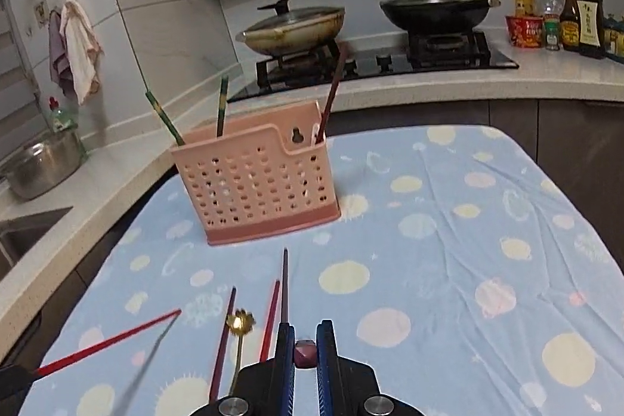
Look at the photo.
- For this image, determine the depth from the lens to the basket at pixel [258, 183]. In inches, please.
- approx. 17.4 inches
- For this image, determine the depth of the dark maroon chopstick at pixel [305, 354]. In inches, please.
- approx. 4.8 inches
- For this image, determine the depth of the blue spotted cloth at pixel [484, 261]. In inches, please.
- approx. 14.0 inches
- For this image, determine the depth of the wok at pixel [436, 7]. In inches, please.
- approx. 28.8 inches
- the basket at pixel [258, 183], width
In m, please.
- approx. 0.180 meters
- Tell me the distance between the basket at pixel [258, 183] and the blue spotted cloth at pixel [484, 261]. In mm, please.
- approx. 275 millimeters
